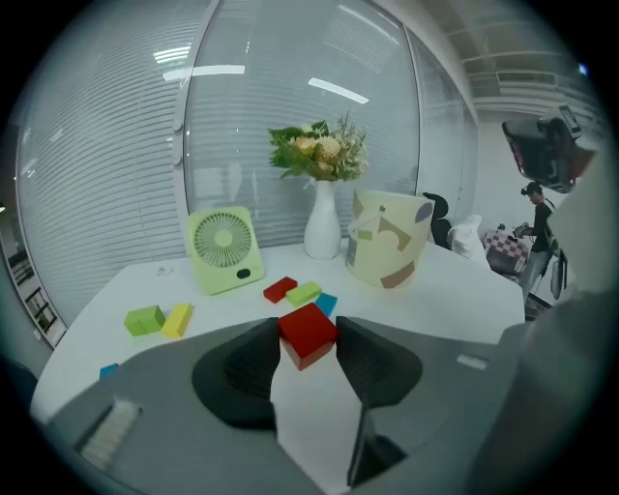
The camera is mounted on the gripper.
From the camera, how far is the red block at (307, 334)? Round it.

9 centimeters

If you stretched a string from the point at (297, 256) straight to the red block at (307, 334), how long would it be? Round it.

32 centimeters

At what distance from the camera does the point at (367, 341) appear? Round it.

6 centimeters

